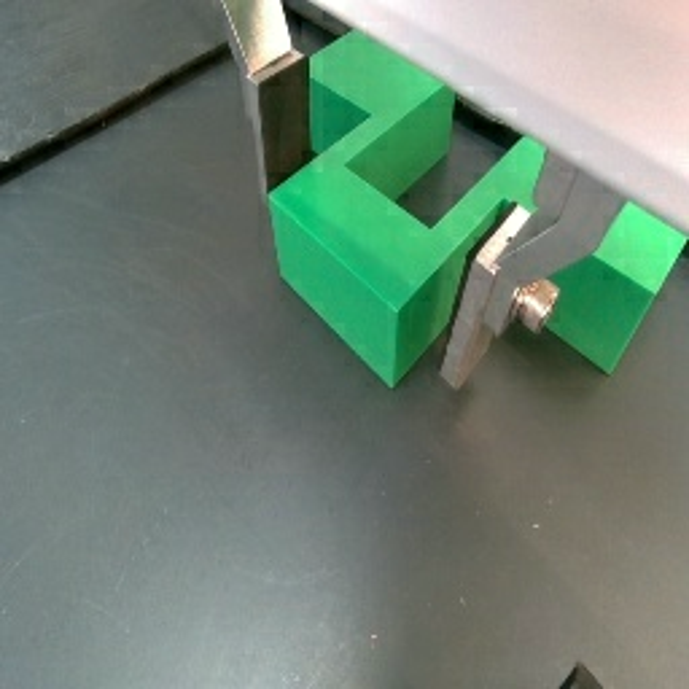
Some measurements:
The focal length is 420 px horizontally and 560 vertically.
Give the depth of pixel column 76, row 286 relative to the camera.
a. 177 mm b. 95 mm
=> a.
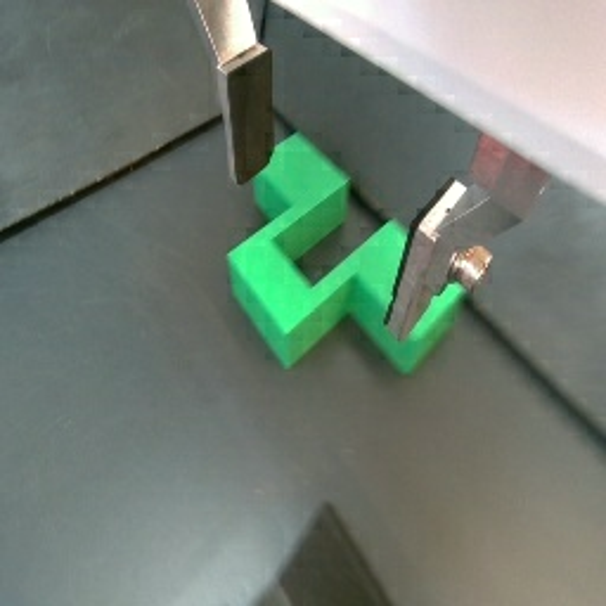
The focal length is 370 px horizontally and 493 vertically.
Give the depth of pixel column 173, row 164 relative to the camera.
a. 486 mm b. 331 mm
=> b.
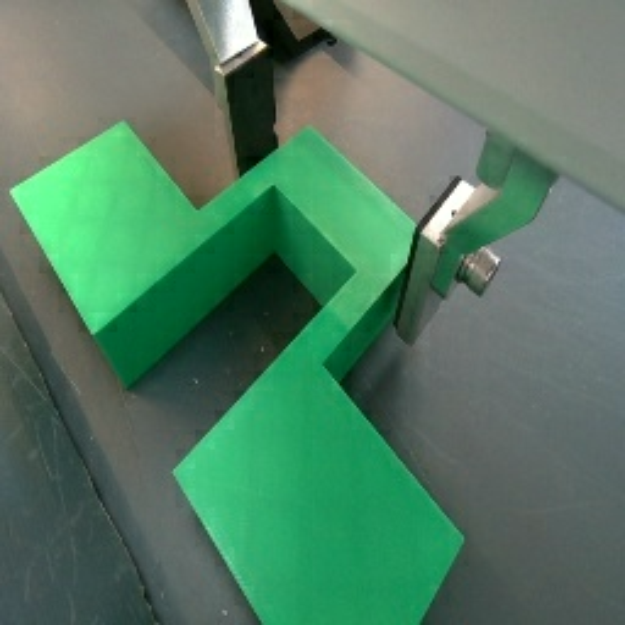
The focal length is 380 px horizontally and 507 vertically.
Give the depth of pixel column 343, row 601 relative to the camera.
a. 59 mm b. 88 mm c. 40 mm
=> b.
